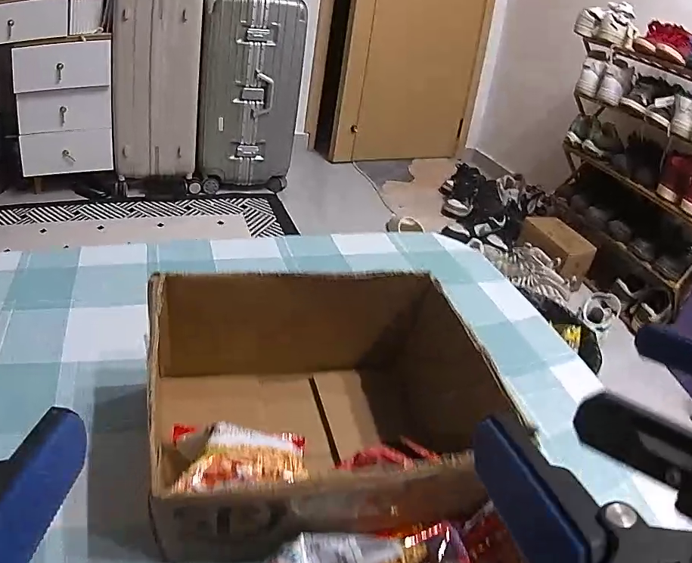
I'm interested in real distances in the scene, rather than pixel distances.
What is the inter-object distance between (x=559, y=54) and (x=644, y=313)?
1296 millimetres

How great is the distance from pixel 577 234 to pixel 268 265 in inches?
60.68

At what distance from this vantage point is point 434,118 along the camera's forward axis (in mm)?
2413

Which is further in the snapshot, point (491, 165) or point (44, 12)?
point (491, 165)

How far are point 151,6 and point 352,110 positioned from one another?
107.7 centimetres

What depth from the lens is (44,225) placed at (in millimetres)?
1400

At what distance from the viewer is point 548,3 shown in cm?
194.5

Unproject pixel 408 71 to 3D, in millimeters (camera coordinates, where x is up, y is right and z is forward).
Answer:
(1041, 339, 2165)

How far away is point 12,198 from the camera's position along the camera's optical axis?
147.9 centimetres

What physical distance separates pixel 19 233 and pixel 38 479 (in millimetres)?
1661

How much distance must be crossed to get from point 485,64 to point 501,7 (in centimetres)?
35.9

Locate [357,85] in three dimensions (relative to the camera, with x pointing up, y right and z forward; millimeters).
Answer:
(917, 74, 2064)

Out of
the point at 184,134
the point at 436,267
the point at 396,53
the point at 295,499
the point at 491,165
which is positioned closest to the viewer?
the point at 295,499

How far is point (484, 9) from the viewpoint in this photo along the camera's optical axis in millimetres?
2174

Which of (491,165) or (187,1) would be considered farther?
(491,165)

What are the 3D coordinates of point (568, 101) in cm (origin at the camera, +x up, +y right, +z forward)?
(86.6, 111.7, 199.5)

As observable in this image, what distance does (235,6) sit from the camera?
4.623ft

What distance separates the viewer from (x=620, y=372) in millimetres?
1382

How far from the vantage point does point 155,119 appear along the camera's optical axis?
5.062 ft

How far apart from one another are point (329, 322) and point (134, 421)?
0.176 metres

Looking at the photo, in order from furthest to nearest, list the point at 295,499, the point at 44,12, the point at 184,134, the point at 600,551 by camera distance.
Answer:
the point at 184,134 → the point at 44,12 → the point at 295,499 → the point at 600,551

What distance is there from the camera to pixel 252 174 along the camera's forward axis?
1.794m

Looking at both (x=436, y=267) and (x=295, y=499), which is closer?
(x=295, y=499)
